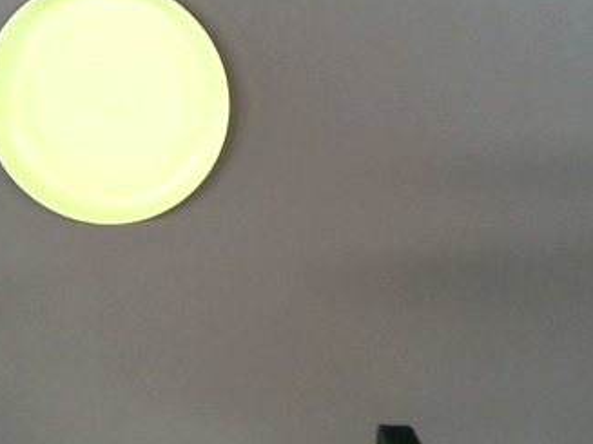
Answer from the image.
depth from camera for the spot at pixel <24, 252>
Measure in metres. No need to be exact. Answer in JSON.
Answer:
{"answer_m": 0.55}
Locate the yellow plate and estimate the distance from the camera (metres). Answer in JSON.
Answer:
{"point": [106, 102], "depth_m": 0.52}
